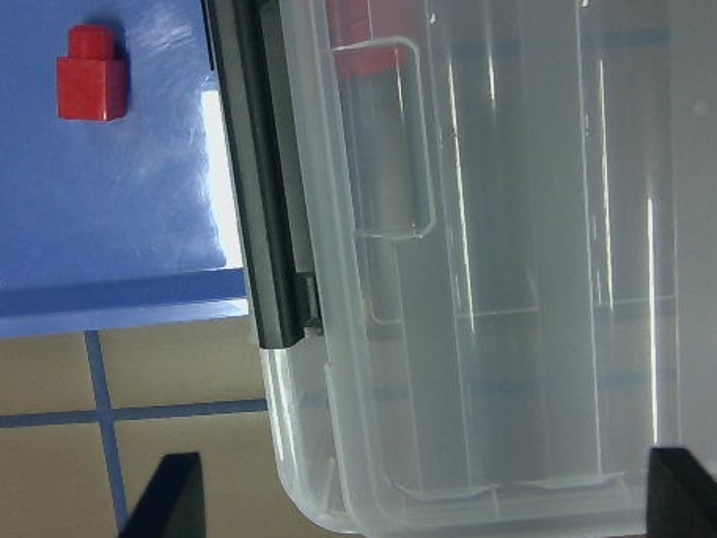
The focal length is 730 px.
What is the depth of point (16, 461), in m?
0.541
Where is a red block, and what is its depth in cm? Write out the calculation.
Position in the image: (88, 74)
Endpoints: (91, 25), (91, 120)
Apparent size = 120 − 25 = 95 px
Actual size ≈ 5.8 cm
Distance = focal length × actual size ÷ apparent size = 730 × 5.8 ÷ 95 = 44.6 cm
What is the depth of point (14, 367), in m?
0.522
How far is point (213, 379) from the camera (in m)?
0.523
